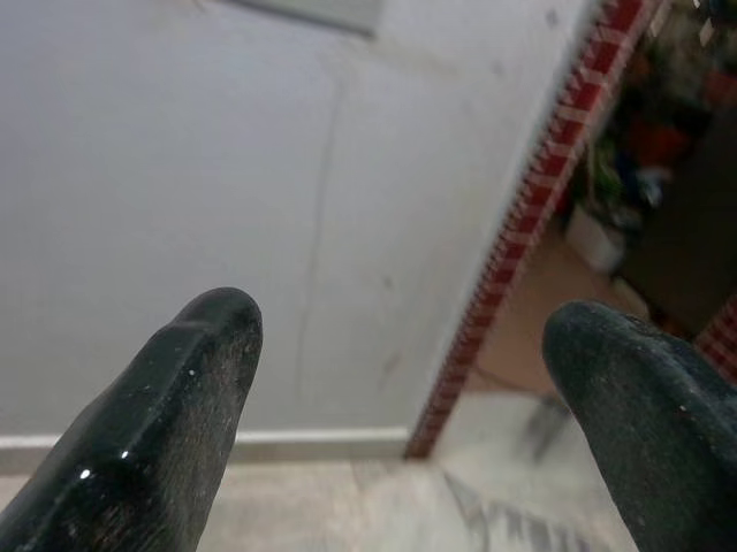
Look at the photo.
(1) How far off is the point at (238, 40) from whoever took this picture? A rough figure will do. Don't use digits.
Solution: Twenty-one inches.
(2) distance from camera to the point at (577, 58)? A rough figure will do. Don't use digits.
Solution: Twenty-four inches.
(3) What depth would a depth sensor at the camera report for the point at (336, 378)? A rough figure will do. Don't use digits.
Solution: Thirty-six inches.
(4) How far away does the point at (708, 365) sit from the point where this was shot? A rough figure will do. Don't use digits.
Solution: Three inches.
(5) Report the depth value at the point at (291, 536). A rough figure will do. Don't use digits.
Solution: Thirty-five inches.
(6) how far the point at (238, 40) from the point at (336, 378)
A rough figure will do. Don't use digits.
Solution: Twenty-four inches.
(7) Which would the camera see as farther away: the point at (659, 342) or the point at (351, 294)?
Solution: The point at (351, 294).
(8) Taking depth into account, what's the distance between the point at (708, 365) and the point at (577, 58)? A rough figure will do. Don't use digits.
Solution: Twenty-five inches.
